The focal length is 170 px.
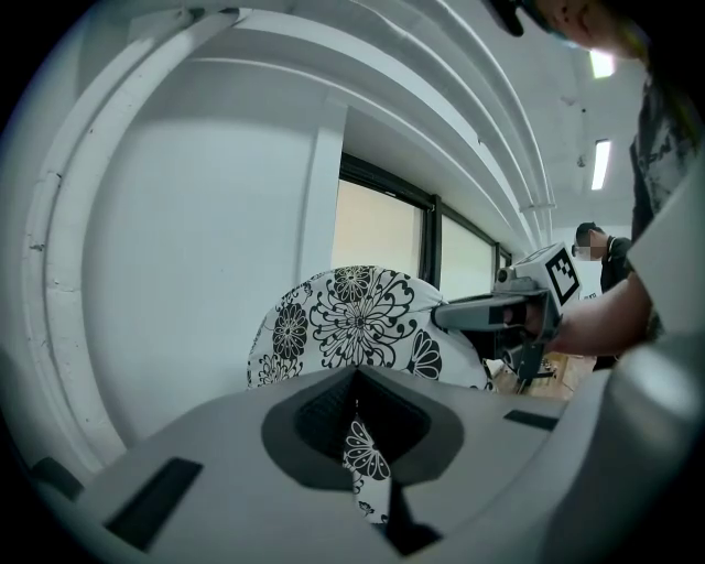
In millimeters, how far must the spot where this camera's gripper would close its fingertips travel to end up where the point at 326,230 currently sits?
448

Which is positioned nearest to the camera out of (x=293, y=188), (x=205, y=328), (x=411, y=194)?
(x=205, y=328)

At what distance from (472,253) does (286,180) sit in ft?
6.331

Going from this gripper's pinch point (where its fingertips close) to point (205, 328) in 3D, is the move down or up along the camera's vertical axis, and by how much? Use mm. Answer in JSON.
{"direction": "down", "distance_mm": 75}

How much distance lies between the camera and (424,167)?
86.3cm

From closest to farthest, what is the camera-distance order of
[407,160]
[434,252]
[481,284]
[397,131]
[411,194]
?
[397,131]
[407,160]
[411,194]
[434,252]
[481,284]

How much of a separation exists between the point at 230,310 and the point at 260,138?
1.755ft

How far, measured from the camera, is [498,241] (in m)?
1.911

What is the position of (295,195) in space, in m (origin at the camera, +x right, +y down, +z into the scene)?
(-0.174, -0.264, 0.460)

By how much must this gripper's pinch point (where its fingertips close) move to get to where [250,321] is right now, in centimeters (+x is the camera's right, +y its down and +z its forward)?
(-29.5, 5.6, 30.8)

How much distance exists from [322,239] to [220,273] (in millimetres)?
303

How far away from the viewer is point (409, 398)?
0.065 meters

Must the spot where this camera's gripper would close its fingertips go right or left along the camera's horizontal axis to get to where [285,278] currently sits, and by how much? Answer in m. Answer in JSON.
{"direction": "left", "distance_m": 0.202}

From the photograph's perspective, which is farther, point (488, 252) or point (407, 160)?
point (488, 252)

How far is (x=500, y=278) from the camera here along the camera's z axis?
0.671ft

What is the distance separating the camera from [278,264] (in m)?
0.450

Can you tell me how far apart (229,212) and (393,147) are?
0.850m

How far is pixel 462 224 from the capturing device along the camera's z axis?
1.445 m

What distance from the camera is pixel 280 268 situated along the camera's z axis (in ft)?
1.487

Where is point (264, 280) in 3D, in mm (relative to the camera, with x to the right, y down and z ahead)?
(-246, -5, 434)

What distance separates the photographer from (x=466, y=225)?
1.484 m

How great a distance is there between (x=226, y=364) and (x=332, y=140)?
805 millimetres

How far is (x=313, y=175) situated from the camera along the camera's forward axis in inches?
18.37

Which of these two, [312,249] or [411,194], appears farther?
[411,194]

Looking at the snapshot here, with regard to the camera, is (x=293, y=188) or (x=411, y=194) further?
(x=411, y=194)

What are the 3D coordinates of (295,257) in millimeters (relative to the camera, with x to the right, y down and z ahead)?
(-168, -73, 472)

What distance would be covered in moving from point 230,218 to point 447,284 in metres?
1.538
